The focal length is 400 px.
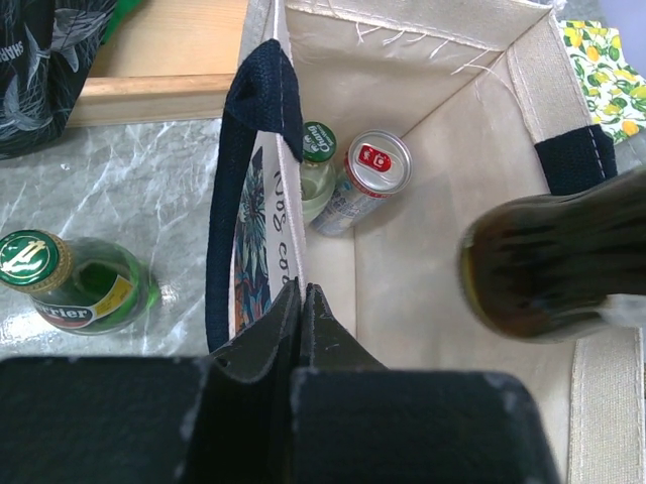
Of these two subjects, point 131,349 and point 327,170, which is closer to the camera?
point 327,170

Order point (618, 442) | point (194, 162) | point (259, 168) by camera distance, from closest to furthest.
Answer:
point (259, 168) → point (618, 442) → point (194, 162)

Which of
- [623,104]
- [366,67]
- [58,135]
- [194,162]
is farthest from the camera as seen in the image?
[623,104]

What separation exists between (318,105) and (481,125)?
0.106 meters

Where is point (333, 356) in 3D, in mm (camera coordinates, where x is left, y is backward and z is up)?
(-2, -81, -23)

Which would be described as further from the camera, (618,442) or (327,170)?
(327,170)

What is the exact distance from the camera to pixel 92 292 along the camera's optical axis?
0.729 ft

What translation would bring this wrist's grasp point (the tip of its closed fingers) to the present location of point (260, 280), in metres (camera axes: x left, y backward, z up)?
(0.020, -0.019, 0.002)

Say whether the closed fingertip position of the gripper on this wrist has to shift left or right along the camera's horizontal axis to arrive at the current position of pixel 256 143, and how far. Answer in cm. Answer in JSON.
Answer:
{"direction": "left", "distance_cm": 2.0}

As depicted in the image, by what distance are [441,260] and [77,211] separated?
315mm

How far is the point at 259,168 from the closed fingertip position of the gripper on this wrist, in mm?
52

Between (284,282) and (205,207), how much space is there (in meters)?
0.262

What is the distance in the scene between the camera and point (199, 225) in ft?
1.239

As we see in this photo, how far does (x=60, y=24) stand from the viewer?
0.312 meters

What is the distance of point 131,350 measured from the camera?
339 millimetres

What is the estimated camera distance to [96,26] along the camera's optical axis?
0.334 m

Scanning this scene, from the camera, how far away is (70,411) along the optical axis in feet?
0.102

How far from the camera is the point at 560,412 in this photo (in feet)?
0.652

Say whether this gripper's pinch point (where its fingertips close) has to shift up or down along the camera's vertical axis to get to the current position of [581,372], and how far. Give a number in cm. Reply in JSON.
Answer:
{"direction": "down", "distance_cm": 4.6}

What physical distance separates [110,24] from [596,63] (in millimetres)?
642

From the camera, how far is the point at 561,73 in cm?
19.2

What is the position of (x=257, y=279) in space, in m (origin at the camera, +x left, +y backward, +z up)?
(0.028, -0.172, -0.015)

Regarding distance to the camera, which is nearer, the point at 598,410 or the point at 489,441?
the point at 489,441

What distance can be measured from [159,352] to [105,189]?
157 millimetres

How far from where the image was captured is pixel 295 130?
0.476 feet

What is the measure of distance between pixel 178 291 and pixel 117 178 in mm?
120

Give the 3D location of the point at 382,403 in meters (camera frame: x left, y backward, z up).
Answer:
(-0.005, -0.032, -0.013)
